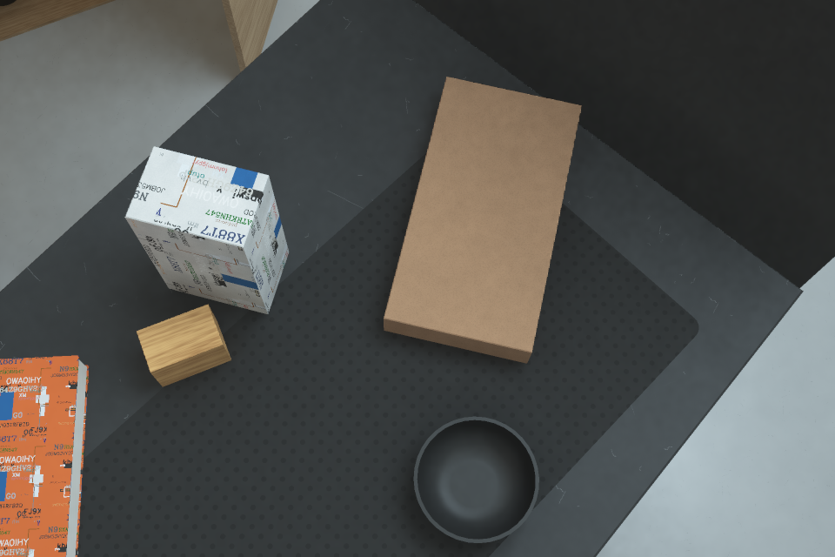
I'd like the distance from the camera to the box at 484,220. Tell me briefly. 90.4 centimetres.
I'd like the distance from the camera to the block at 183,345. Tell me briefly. 84.3 centimetres.
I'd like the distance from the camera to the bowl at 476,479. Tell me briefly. 85.3 centimetres.
